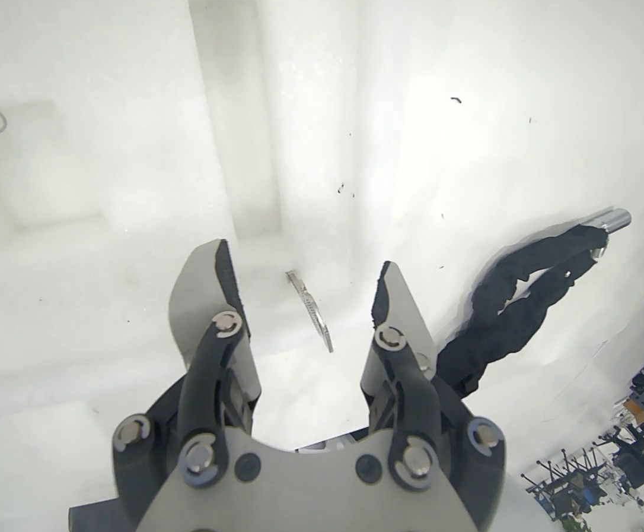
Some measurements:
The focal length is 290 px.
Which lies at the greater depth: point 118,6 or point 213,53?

point 213,53

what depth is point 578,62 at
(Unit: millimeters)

166

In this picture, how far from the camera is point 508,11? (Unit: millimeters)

138

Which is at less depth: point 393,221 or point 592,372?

point 393,221

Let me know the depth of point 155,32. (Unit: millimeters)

80

